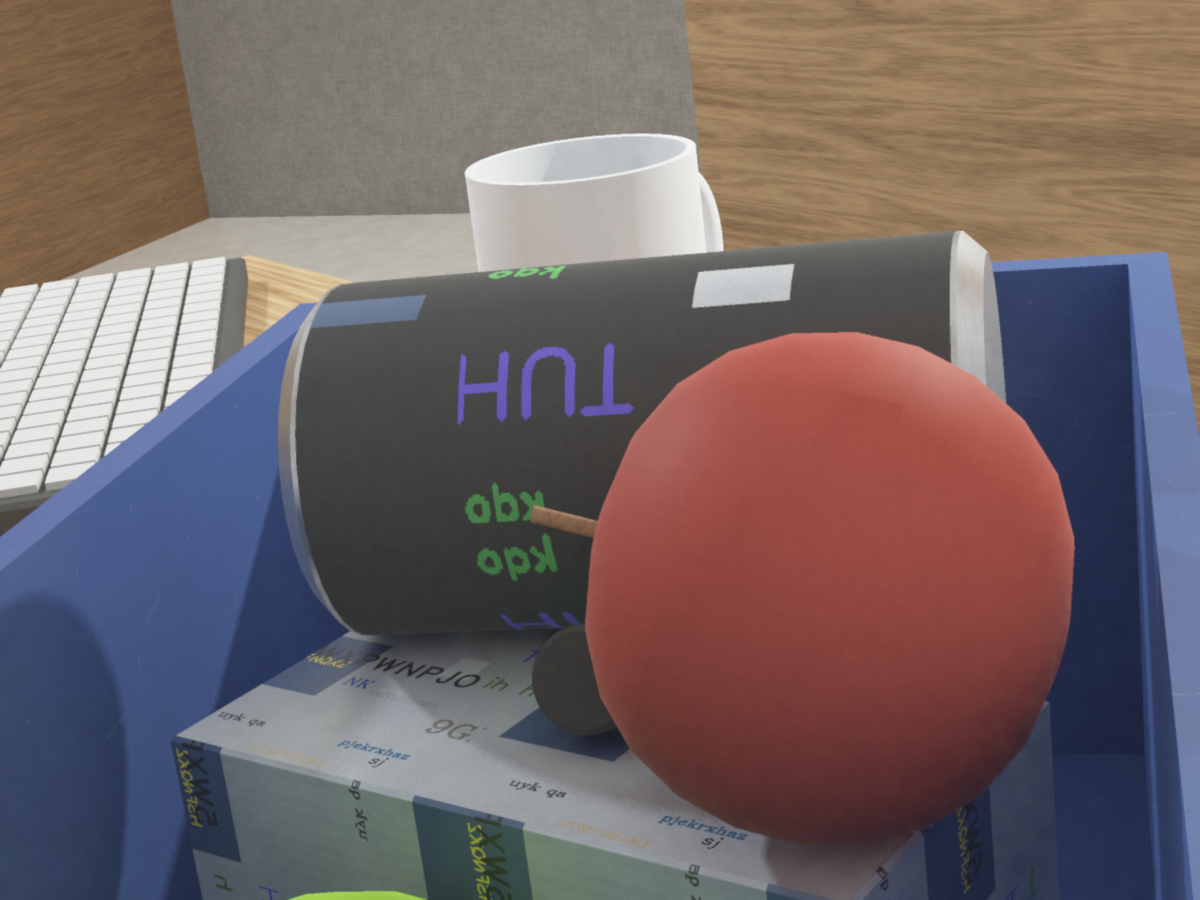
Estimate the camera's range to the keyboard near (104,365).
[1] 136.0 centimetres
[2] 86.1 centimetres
2
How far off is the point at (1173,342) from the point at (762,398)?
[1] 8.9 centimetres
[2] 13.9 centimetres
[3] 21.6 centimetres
2
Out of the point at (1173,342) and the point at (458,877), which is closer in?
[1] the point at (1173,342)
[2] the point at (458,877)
2
